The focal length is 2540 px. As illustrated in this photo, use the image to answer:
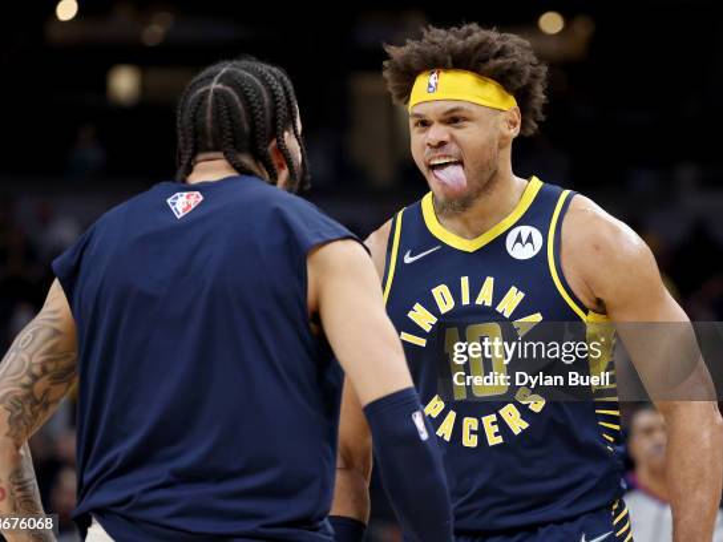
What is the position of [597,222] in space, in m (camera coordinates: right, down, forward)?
(0.80, -0.16, 8.62)

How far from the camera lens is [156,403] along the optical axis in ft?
19.3

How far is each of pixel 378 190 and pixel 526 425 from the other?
2504 cm

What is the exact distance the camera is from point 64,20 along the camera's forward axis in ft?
121

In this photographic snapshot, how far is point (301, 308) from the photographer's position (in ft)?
19.4

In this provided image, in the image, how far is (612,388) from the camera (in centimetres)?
863

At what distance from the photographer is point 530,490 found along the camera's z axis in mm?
8350

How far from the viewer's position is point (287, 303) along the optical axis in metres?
5.88

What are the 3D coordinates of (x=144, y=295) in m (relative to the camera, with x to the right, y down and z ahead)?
(-0.51, 0.06, 5.97)

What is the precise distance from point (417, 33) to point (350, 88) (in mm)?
2363

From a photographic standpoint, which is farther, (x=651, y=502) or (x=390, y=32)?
(x=390, y=32)

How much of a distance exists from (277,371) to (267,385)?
1.9 inches

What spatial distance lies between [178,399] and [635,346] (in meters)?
2.96

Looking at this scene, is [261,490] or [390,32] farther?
[390,32]

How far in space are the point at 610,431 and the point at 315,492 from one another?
283 cm

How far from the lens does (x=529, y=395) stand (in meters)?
8.44

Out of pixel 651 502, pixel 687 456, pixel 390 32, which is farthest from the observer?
pixel 390 32

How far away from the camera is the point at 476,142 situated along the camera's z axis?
28.8 feet

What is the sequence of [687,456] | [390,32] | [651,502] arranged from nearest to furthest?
[687,456] < [651,502] < [390,32]

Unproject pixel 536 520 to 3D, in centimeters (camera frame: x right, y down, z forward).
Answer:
(57, 81, 830)

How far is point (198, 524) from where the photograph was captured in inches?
227

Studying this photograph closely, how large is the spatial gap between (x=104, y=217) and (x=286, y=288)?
0.66 metres

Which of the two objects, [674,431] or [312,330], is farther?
[674,431]
